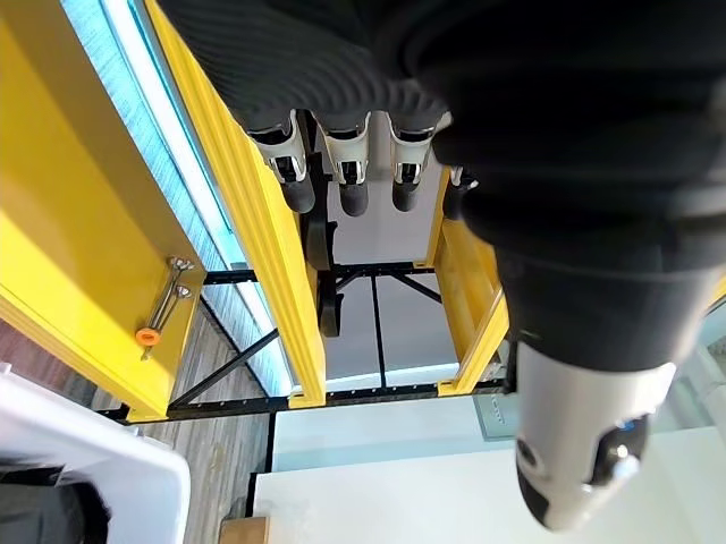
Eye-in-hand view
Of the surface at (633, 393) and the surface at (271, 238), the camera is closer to the surface at (633, 393).
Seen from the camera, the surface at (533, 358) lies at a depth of 6.8 cm.
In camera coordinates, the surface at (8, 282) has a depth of 46.4 cm.
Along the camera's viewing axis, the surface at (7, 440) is 21.7 cm out.
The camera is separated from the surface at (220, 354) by 158.4 cm.
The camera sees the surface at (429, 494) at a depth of 186.0 cm.
